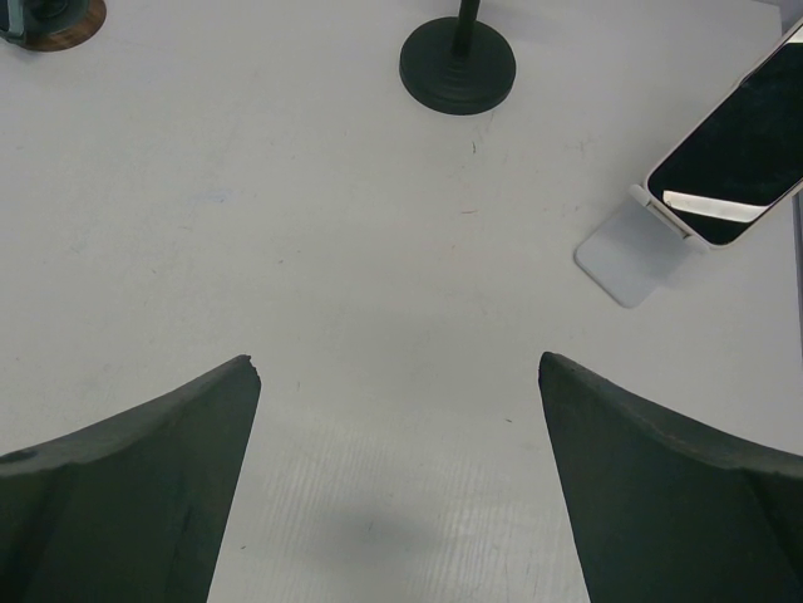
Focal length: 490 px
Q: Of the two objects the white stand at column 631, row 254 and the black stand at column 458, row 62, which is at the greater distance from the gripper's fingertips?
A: the black stand
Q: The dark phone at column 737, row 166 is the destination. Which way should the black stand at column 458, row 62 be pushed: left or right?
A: right
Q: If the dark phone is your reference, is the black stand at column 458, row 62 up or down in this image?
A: up
